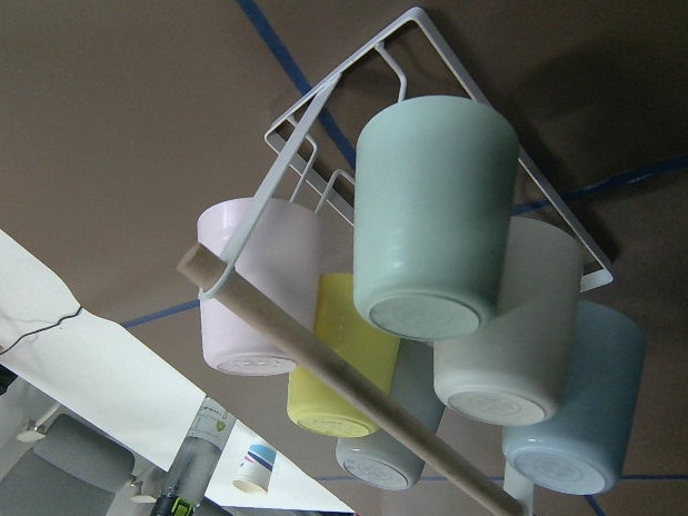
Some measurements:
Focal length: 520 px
**what is distance of the point at x=675, y=482 to the camera
Reply in plain English.**
The camera sees the point at x=675, y=482 at a depth of 55.1 cm.

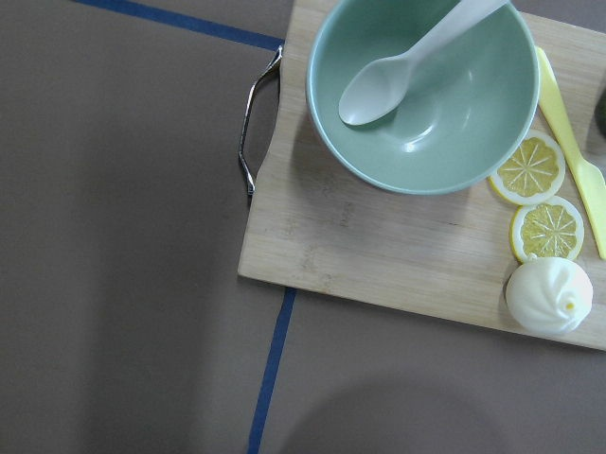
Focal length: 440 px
**what is distance of the point at x=439, y=283 to the camera
Reply in plain English.**
The camera sees the point at x=439, y=283 at a depth of 34.0 cm.

